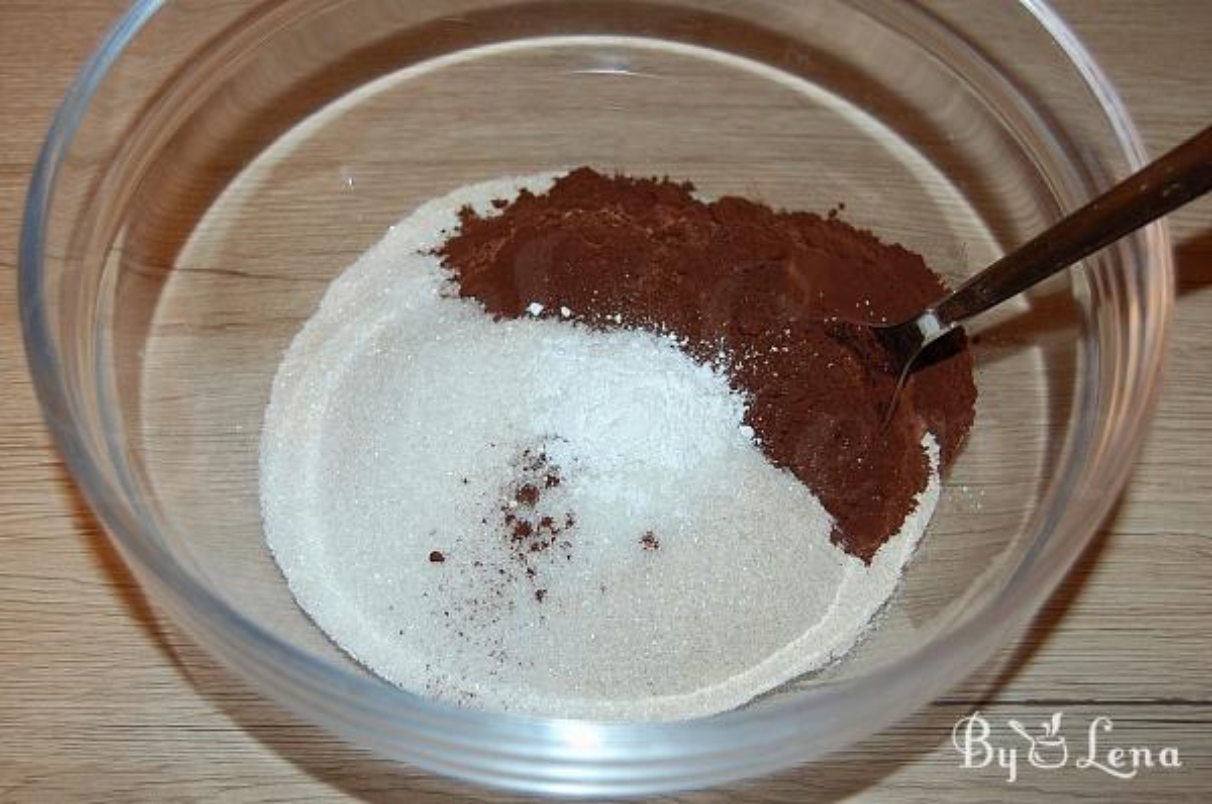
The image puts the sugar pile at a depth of 42cm.
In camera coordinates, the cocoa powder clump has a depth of 44cm.
